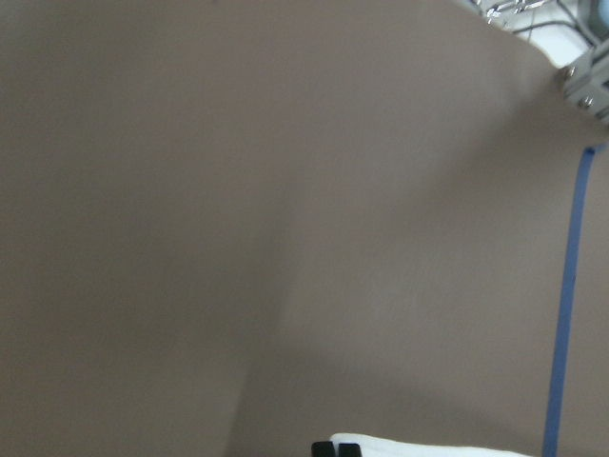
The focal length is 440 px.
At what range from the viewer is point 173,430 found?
18.8cm

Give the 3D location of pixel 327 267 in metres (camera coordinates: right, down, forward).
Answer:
(0.012, 0.019, 0.235)

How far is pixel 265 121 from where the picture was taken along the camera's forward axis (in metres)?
0.251

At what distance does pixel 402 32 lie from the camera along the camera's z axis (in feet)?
1.008

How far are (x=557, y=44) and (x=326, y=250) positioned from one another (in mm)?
483

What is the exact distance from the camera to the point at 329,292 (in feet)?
0.757

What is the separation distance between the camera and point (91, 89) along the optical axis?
0.732ft

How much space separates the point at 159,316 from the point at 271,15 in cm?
19.3

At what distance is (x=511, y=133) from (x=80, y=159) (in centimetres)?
27.5

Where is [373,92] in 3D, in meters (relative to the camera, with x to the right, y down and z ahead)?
(0.044, -0.088, 0.283)

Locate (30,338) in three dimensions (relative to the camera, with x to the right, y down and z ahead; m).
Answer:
(-0.113, 0.044, 0.182)

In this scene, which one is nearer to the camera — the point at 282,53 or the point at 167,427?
the point at 167,427

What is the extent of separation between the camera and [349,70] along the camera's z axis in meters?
0.282

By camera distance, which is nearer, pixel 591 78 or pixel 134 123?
pixel 134 123

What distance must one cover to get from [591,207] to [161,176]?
29.4cm

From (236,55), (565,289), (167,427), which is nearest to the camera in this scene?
(167,427)

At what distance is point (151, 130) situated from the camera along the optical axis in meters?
0.227

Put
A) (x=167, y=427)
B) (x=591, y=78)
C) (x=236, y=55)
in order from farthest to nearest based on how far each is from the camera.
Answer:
(x=591, y=78), (x=236, y=55), (x=167, y=427)

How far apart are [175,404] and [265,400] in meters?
0.040

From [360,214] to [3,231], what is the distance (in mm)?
173

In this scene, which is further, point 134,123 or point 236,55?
point 236,55

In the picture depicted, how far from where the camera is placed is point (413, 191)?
0.269 meters

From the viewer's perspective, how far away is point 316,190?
247 millimetres
